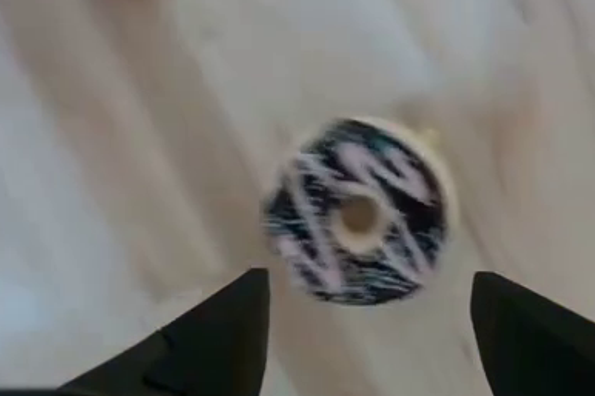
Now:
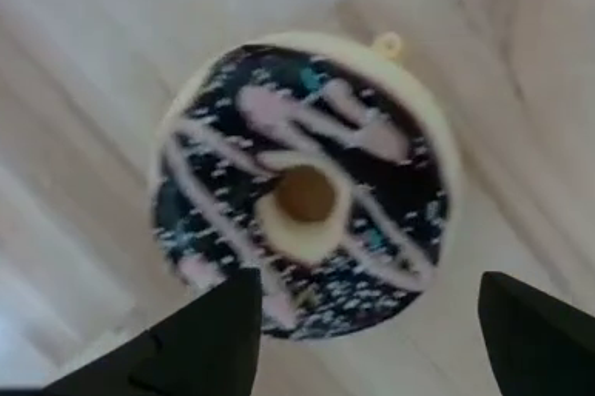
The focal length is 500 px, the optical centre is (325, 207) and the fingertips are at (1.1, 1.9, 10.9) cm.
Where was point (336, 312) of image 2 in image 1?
[368, 287]
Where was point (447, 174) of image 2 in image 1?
[448, 215]
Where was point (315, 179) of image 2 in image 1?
[368, 205]
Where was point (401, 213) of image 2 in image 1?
[417, 232]
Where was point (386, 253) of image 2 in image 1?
[404, 255]
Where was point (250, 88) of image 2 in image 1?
[347, 143]
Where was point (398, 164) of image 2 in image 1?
[423, 204]
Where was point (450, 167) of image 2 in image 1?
[451, 211]
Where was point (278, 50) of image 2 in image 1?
[367, 126]
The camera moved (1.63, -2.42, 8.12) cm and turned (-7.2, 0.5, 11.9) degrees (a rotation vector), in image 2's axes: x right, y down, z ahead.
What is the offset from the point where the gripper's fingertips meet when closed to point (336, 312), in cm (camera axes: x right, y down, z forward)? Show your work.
In image 1: (368, 287)
Lens distortion: small
Without the rotation = (368, 287) rotated by (7.2, -0.5, -11.9) degrees = (372, 214)
Parallax in y = 214 - 312 = -98 px
Pixels from centre = 214 - 207 = 7 px
Depth = (focal length * move down - pixels from centre * move ahead) / parallax = (500 * (-2.42) - 7 * 8.12) / (-98) = (-1210 - 56.84) / (-98) = -1266.84 / (-98) = 12.9 cm
Right of the camera = (x - centre x) * depth / focal length = (336 - 325) * 12.9 / 500 = 0.3 cm
Down from the camera = (y - centre y) * depth / focal length = (312 - 207) * 12.9 / 500 = 2.7 cm
Offset = (right, down, depth) - fingertips = (0.3, 2.7, 12.9) - (1.1, 1.9, 10.9) = (-0.8, 0.8, 2.0) cm
Between the fingers? no
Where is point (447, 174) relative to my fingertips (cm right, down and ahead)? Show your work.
In image 1: (448, 215)
Lens distortion: small
Without the rotation = (448, 215) rotated by (7.2, -0.5, -11.9) degrees = (437, 127)
Parallax in y = 127 - 174 = -47 px
Pixels from centre = 127 - 207 = -80 px
Depth = (focal length * move down - pixels from centre * move ahead) / parallax = (500 * (-2.42) - (-80) * 8.12) / (-47) = (-1210 - (-649.6)) / (-47) = -560.4 / (-47) = 11.9 cm
Right of the camera = (x - centre x) * depth / focal length = (447 - 325) * 11.9 / 500 = 2.9 cm
Down from the camera = (y - centre y) * depth / focal length = (174 - 207) * 11.9 / 500 = -0.8 cm
Offset = (right, down, depth) - fingertips = (2.9, -0.8, 11.9) - (1.1, 1.9, 10.9) = (1.8, -2.7, 1.0) cm
Between the fingers? no
